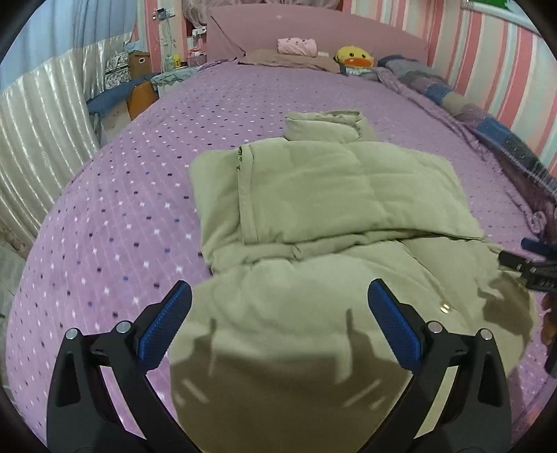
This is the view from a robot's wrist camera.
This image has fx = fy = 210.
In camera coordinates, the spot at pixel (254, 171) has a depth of 23 centimetres.
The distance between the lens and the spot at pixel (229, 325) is 15 centimetres.
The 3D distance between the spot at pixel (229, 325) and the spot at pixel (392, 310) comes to 12 centimetres.
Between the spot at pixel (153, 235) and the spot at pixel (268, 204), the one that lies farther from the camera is the spot at pixel (153, 235).
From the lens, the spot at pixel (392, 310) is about 8 centimetres away.
